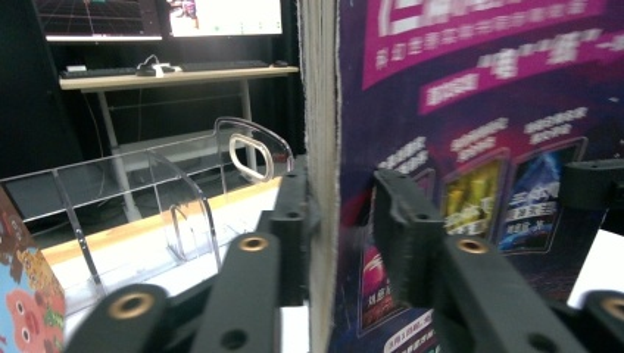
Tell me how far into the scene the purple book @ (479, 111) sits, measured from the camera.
140 mm

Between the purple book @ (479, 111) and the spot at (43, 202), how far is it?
342 mm

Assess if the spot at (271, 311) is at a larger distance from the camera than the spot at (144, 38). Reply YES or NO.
NO

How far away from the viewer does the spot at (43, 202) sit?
278 mm

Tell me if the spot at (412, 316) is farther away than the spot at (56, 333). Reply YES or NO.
NO

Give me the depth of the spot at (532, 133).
156 mm

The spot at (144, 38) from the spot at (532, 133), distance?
1818 mm

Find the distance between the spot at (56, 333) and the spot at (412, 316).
277 mm

